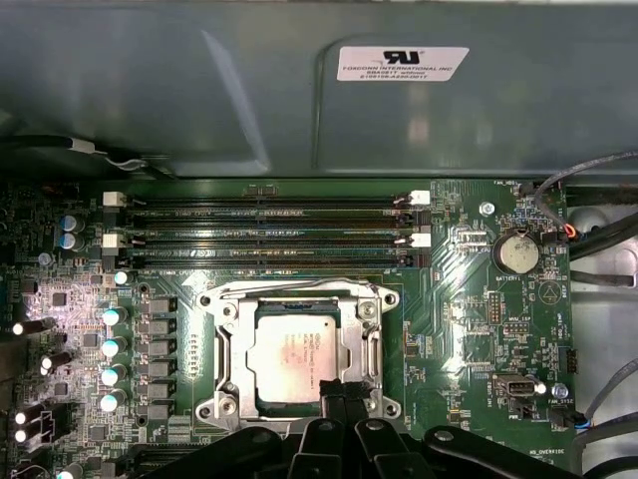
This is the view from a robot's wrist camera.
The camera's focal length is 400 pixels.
Find the distance between the spot at (461, 59) and the camera. In centimetres, please. Just the number. 9.4
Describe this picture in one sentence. A black gripper reaches in over a green computer motherboard that has a processor in a metal socket, memory slots and a coin battery, all inside a metal case.
what depth is the spot at (116, 236) at
In centimetres, please. Just the number. 18.3
How far off is the point at (231, 351) from whoever took this picture? In centimetres, please. Just the number. 19.3
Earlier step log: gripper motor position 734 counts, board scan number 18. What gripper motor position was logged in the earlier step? The logged gripper motor position was 734 counts.
Determine whether the spot at (431, 319) is positioned at a distance of less than 40 centimeters from the camera. yep
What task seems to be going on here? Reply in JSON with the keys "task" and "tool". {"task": "working on the processor or its socket on a computer motherboard", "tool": "black gripper"}
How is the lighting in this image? The board is well lit overall, with bright glare on some of the metal parts at the left and a darker case wall at the top.
